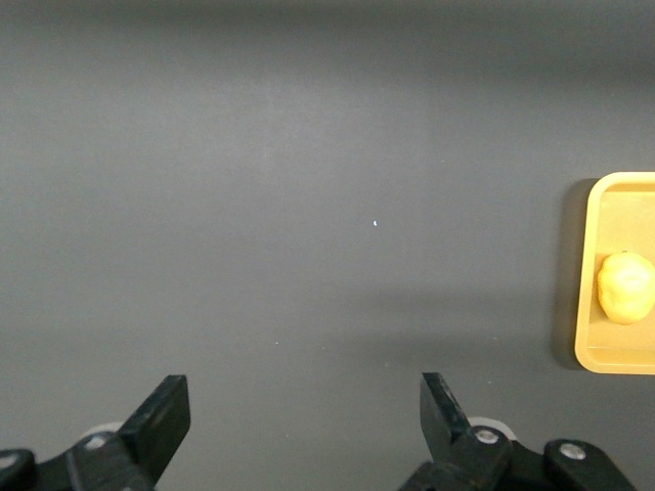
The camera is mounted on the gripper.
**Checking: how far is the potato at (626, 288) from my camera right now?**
48 centimetres

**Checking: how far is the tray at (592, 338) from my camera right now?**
54 centimetres

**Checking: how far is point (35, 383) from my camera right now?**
60 centimetres

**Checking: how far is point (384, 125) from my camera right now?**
53 centimetres

